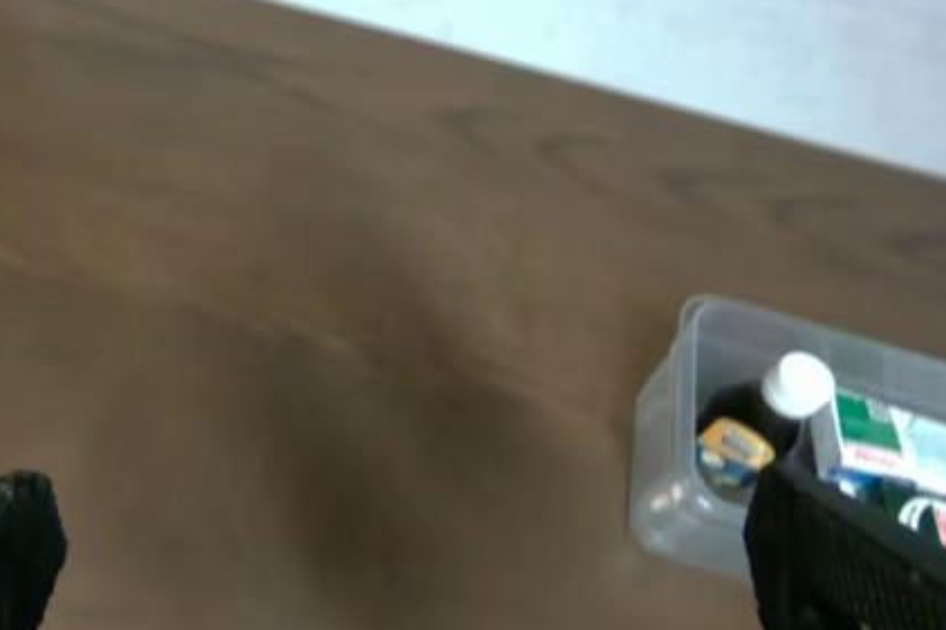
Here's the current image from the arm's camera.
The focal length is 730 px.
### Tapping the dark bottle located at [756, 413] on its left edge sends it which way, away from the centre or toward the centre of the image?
Away from the centre

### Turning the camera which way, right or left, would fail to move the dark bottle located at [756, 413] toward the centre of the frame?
Left

